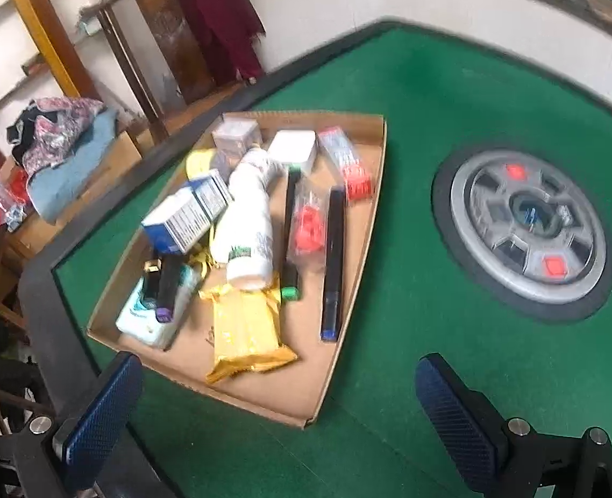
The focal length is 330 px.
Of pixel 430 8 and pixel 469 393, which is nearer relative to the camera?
pixel 469 393

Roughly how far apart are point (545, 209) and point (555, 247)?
48 millimetres

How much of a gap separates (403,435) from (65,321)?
0.34 meters

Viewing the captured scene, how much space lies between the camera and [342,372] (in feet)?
0.76

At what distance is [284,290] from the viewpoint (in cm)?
26.0

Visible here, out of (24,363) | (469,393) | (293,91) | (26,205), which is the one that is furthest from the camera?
(26,205)

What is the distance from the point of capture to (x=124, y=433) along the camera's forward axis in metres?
0.21

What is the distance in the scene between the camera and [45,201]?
1123 mm

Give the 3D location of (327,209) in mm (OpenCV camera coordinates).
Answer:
(21, -37, 311)

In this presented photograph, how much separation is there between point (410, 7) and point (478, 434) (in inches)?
59.39

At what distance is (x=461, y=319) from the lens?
240 mm

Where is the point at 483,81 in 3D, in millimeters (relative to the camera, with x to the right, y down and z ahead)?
(299, -277, 443)

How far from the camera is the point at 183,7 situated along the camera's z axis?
0.80 metres

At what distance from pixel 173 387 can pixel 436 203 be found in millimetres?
292

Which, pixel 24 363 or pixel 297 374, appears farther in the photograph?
pixel 24 363

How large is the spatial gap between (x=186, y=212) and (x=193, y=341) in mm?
106

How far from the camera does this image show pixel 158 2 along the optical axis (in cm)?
74.9

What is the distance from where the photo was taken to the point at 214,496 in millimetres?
184

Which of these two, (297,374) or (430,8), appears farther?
(430,8)

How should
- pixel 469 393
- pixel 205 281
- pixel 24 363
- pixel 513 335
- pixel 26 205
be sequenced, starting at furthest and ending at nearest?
pixel 26 205 → pixel 24 363 → pixel 205 281 → pixel 513 335 → pixel 469 393

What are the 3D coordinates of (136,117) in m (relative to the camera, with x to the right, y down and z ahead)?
(-1.020, -0.821, 1.738)

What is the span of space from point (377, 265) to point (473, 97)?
33.6cm

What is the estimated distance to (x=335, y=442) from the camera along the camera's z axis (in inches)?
7.95
